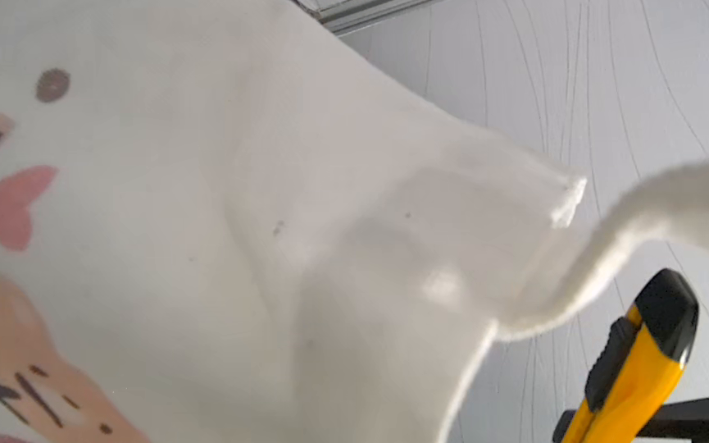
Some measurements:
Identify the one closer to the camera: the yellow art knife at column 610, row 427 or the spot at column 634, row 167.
the yellow art knife at column 610, row 427
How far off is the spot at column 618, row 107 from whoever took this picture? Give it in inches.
around 26.5 inches
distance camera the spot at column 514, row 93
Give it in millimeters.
around 723 millimeters
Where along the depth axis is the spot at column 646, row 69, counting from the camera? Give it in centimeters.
around 66.5 centimeters
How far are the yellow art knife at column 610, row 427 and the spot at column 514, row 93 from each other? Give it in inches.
around 22.5 inches
